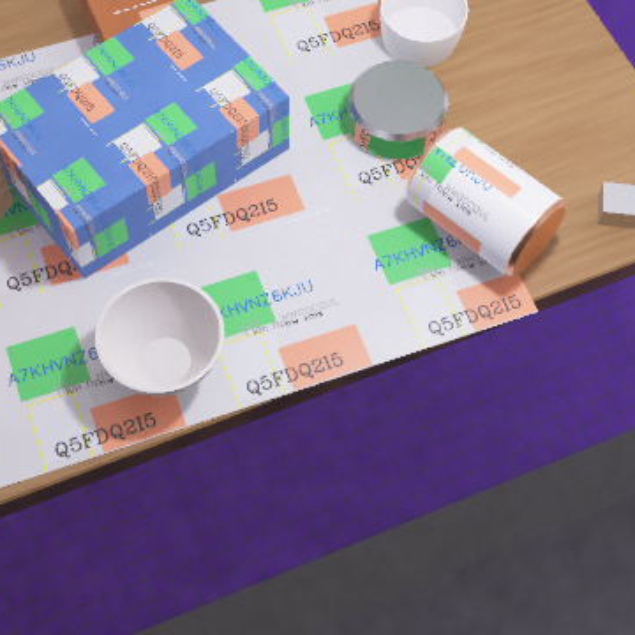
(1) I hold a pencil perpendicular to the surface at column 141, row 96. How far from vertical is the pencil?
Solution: around 0 degrees
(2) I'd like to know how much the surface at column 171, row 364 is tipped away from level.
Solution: around 0 degrees
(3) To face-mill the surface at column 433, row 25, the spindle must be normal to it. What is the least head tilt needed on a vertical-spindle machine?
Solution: around 0 degrees
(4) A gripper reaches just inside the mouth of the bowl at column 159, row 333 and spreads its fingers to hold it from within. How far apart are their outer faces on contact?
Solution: around 9.0 centimeters
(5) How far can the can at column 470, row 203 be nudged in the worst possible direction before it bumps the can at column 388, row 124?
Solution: around 2.2 centimeters
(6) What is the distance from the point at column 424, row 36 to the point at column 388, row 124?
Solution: around 12.9 centimeters
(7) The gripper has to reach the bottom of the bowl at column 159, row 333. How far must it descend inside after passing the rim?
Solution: around 4.6 centimeters
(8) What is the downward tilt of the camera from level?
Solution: around 62 degrees
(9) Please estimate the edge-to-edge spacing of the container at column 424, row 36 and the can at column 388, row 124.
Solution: around 1.6 centimeters
